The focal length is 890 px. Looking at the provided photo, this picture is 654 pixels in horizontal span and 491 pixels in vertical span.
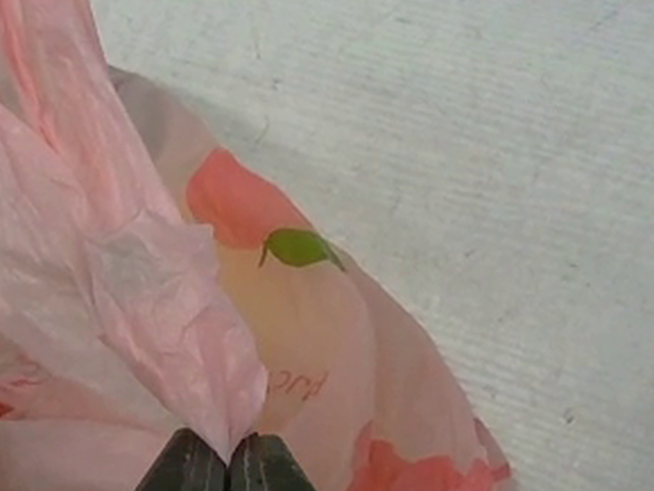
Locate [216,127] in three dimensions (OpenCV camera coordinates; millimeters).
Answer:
(-49, -51, 394)

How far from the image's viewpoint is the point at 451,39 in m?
0.38

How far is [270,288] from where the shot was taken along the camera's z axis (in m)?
0.28

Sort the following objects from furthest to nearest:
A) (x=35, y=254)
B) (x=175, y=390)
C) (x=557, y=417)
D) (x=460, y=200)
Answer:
(x=460, y=200) → (x=557, y=417) → (x=35, y=254) → (x=175, y=390)

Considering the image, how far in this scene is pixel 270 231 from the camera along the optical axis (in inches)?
11.63

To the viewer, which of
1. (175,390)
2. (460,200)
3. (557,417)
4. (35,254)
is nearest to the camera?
(175,390)

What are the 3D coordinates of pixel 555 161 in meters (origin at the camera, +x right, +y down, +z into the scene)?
(0.086, -0.031, 0.354)

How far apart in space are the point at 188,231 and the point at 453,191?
0.22 meters

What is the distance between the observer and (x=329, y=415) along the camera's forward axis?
247 mm

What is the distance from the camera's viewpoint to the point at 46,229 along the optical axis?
0.15 m

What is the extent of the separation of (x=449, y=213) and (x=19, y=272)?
0.736ft

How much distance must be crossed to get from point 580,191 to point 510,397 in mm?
83

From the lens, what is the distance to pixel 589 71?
364 millimetres

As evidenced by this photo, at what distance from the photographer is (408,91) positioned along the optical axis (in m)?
0.38

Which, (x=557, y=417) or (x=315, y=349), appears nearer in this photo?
(x=315, y=349)

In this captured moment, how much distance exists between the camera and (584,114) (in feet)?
1.18

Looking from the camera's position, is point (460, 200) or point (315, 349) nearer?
point (315, 349)

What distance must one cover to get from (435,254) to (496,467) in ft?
0.28

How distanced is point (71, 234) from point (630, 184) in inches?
9.78

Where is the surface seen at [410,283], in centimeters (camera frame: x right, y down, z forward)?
(3.2, 1.5, 34.9)

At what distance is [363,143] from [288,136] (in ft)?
0.11

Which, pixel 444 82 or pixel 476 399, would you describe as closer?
pixel 476 399

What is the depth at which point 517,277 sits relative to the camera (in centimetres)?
34.2
